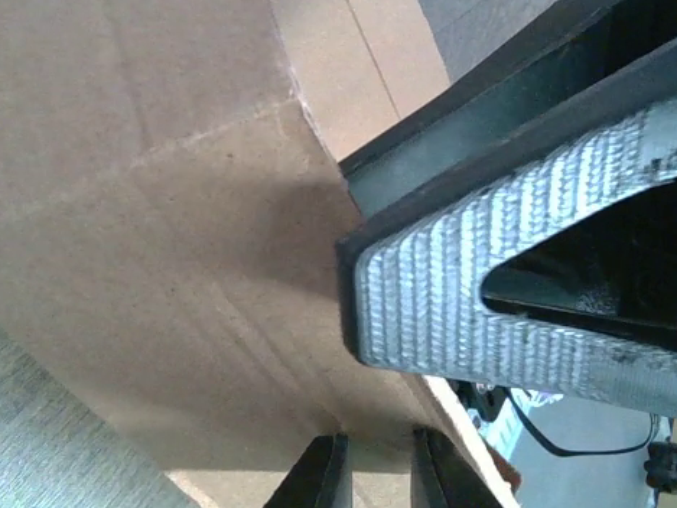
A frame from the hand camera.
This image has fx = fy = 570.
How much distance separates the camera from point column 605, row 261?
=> It's roughly 4.2 inches from the lens.
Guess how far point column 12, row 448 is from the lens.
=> Somewhere near 6.5 inches.
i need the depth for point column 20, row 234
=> Around 2.7 inches.
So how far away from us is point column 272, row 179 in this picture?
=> Roughly 2.4 inches from the viewpoint.
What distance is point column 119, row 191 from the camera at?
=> It's 2.5 inches away.
